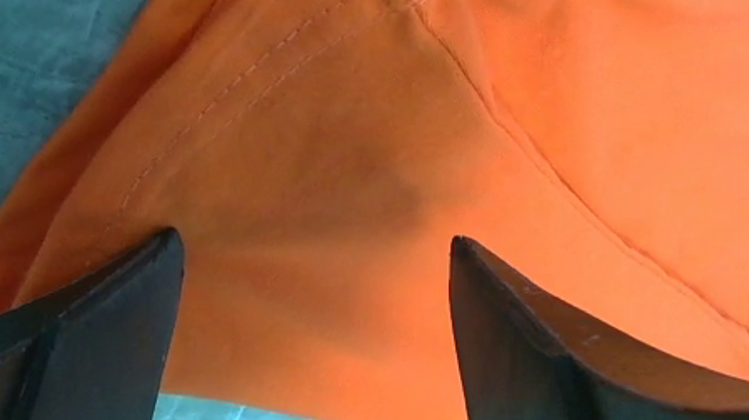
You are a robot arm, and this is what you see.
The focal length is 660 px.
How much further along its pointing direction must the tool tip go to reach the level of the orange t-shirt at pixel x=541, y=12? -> about 0.053 meters
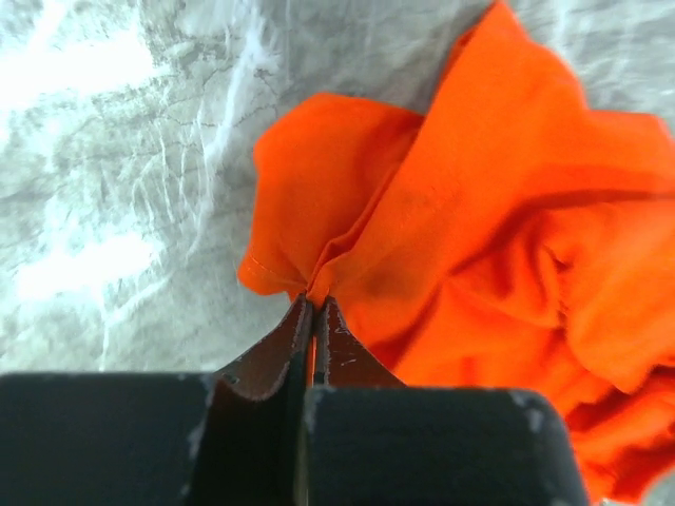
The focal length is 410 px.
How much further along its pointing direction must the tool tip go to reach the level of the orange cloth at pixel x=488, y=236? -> about 0.023 meters
